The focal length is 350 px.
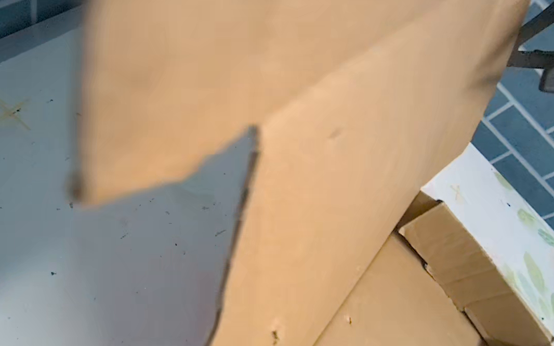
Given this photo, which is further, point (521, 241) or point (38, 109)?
point (521, 241)

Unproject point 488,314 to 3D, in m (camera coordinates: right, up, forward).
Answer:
(0.202, -0.132, 0.361)

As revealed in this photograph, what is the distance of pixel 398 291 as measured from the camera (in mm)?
337

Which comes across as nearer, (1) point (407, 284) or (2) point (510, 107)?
(1) point (407, 284)

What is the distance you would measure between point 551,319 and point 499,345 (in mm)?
164

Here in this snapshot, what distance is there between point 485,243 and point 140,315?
43.4 cm

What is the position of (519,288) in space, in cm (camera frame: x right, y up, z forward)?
(29.3, -13.8, 46.9)

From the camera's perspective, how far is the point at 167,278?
0.755 ft

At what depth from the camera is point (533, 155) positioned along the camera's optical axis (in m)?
0.629

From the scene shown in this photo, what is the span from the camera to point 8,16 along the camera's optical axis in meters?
0.274

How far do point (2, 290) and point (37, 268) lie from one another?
2.2 centimetres

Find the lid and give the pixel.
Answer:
(326, 174)

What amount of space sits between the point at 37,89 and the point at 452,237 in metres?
0.378

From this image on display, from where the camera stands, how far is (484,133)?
0.646 metres

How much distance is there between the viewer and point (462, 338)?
354mm

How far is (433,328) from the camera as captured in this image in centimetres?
33.8

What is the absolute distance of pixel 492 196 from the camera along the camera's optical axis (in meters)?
0.543
